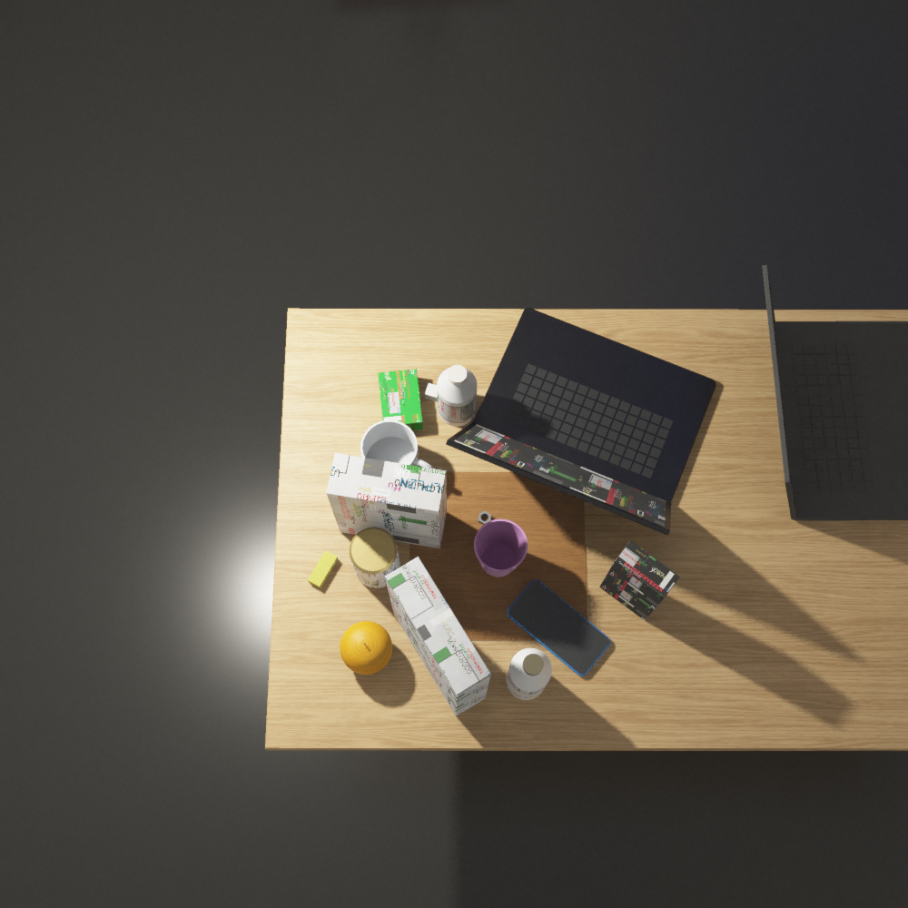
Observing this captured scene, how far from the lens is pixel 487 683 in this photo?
1608 mm

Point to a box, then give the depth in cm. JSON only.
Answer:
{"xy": [389, 498], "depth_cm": 166.5}

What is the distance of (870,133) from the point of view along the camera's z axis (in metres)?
3.044

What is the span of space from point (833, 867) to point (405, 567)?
4.736 feet

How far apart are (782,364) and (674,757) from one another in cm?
100.1

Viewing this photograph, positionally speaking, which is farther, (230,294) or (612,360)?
(230,294)

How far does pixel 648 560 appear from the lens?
1676 millimetres

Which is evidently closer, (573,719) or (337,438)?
(573,719)

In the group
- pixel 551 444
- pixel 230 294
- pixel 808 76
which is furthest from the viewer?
pixel 808 76

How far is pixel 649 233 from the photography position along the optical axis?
2946 mm

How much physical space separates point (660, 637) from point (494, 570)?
0.973 feet

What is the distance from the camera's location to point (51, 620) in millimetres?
2620

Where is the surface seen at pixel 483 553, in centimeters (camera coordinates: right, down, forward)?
(4.8, 16.1, 186.1)

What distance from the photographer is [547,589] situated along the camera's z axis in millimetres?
1838

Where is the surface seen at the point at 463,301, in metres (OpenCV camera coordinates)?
(0.024, -0.382, 2.882)

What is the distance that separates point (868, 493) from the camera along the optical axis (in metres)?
1.889

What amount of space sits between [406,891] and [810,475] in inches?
49.31

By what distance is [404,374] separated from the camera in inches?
75.89
